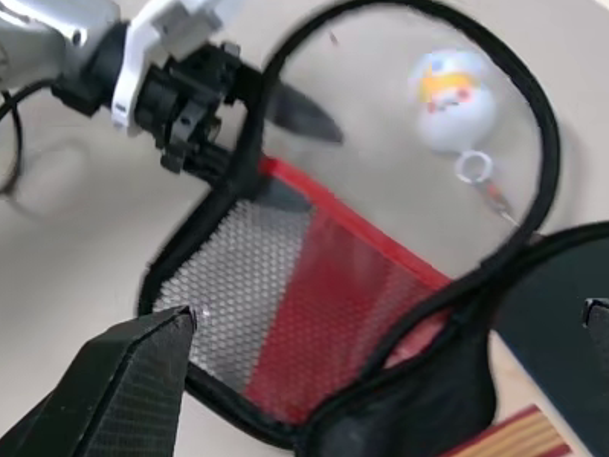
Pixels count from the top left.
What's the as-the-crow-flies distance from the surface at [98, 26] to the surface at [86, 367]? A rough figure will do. Approximately 277 mm.
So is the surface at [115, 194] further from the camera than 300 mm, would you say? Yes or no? yes
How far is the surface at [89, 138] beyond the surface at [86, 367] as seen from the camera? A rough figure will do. The surface at [89, 138] sits 351 mm further back.
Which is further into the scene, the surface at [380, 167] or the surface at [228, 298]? Looks like the surface at [380, 167].
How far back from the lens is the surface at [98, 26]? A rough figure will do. 314 mm.
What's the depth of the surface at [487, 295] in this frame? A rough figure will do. Approximately 315 mm.
